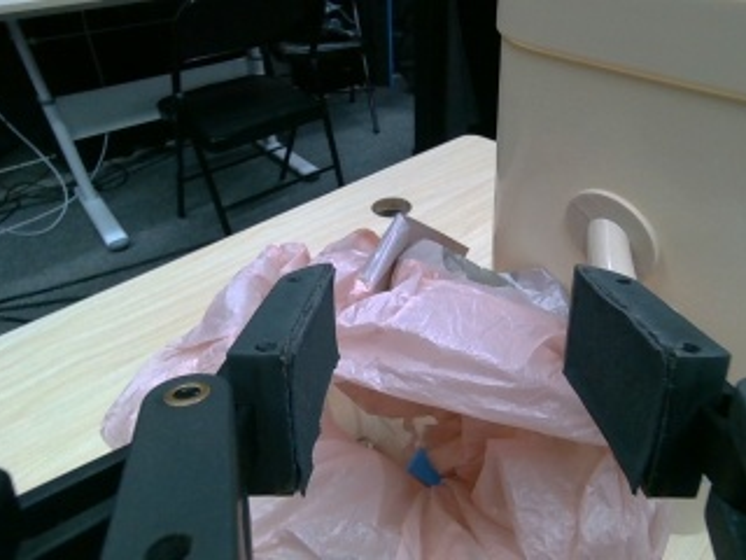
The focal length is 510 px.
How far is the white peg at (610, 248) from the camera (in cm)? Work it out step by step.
Physical size ~ 1.3 cm
Edge pixels: (588, 248), (630, 248)
Size in the image = 630 - 588 = 42 px
Depth = focal length * physical size / size in the image = 510 * 1.3 / 42 = 15.8 cm
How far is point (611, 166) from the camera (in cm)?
16.6
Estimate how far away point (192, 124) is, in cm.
141.5
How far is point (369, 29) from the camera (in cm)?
236.5
